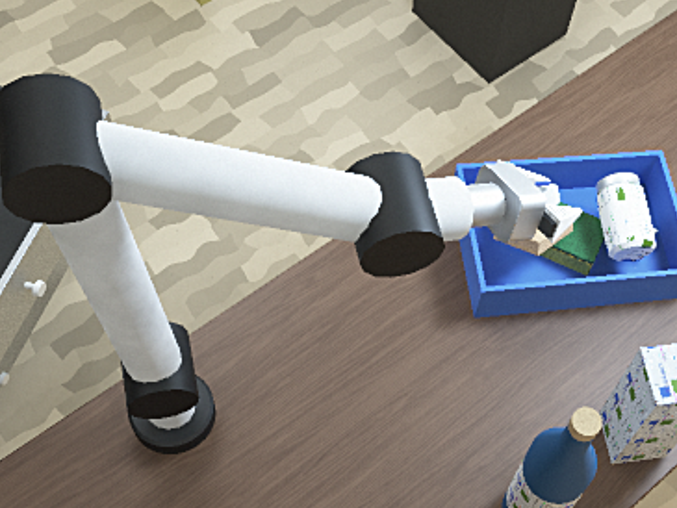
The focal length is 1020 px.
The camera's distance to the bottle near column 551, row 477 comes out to 1.0 meters.
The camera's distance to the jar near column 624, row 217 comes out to 1.3 meters.
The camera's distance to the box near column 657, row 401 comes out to 1.1 meters.
